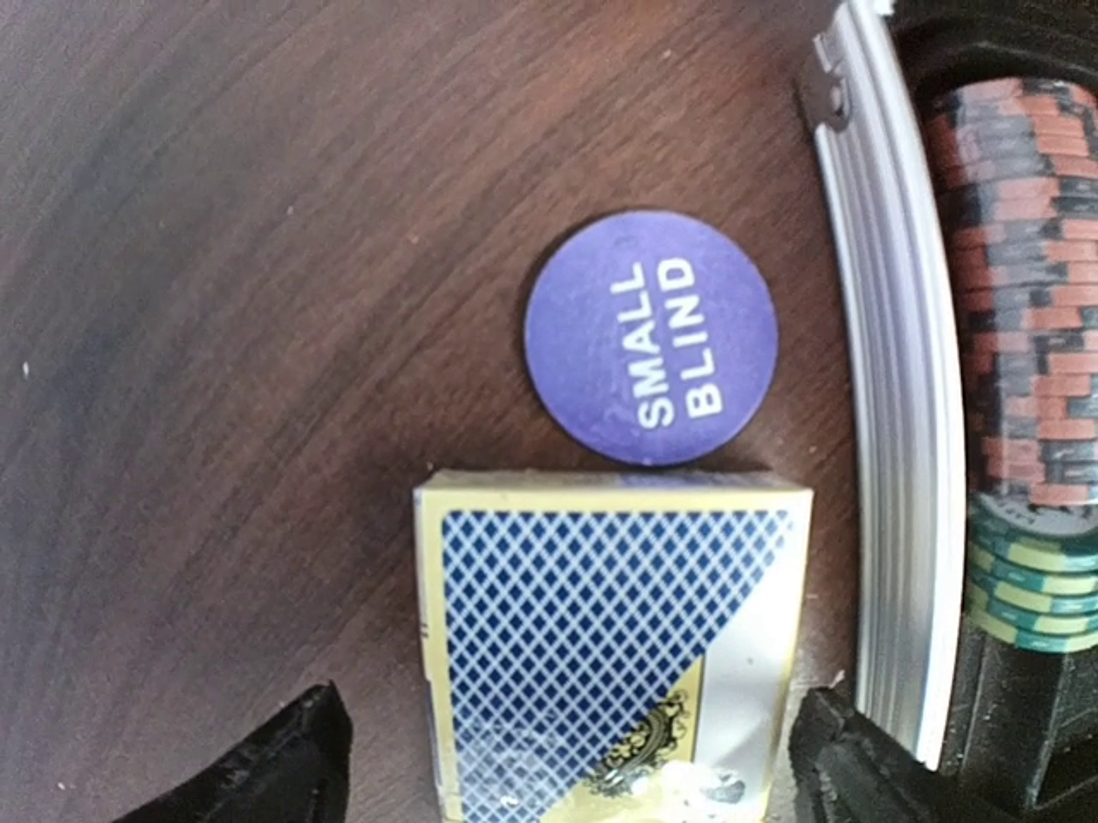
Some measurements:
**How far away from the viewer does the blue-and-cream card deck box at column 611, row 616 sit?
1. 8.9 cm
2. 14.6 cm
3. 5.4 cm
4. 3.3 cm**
1

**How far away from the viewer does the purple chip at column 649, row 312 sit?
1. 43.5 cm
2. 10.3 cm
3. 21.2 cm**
2

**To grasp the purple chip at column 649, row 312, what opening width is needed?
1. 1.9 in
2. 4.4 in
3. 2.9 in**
1

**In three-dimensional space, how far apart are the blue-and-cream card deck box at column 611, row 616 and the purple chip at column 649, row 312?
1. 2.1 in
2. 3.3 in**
1

